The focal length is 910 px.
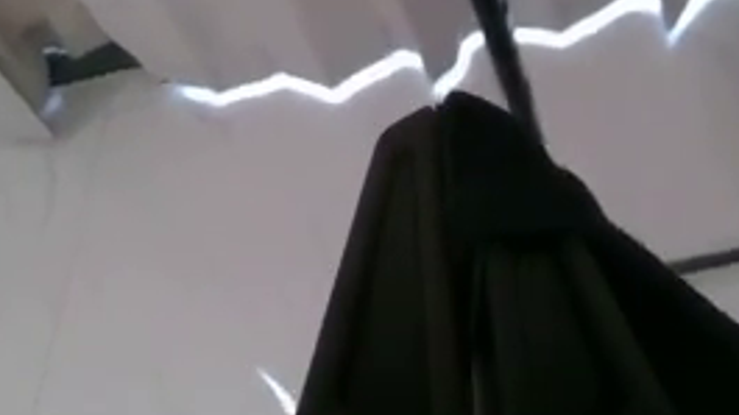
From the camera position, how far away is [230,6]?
5.071 ft

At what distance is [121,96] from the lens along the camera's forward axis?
1746 mm

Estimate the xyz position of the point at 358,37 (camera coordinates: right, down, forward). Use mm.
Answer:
(-18, -300, 1587)

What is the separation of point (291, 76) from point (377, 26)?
191mm

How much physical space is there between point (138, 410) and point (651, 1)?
3.428 feet

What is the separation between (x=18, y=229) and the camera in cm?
163.7

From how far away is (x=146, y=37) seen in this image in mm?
1601

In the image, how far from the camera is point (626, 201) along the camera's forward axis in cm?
133.1

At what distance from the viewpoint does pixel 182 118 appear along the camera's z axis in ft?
5.481

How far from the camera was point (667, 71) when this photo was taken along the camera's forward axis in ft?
4.656

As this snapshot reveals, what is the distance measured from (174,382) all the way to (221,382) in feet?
0.259

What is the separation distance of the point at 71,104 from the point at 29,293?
412 mm

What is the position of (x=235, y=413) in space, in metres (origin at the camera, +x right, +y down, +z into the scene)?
(-0.192, 0.298, 1.331)

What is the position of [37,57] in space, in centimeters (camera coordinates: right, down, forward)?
(-64.8, -29.6, 176.0)

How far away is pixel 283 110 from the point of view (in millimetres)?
1610

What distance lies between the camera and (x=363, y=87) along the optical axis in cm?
158.4
